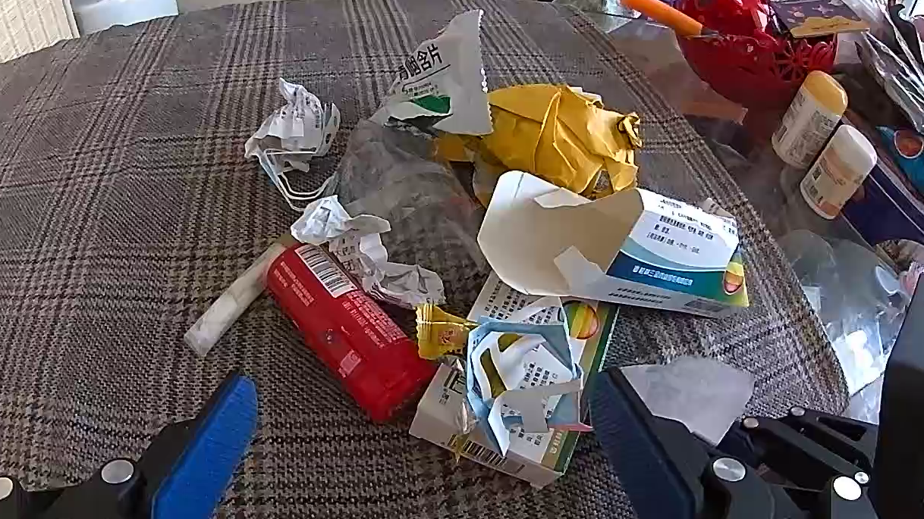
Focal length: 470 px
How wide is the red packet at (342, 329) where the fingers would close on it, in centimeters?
about 3.4cm

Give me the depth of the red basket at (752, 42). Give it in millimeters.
about 339mm

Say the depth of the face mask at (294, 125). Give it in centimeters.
about 25.9cm

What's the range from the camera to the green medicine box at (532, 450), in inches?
about 6.6in

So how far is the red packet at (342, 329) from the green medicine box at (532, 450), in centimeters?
about 9.2cm

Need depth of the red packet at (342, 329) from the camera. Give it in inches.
about 7.5in

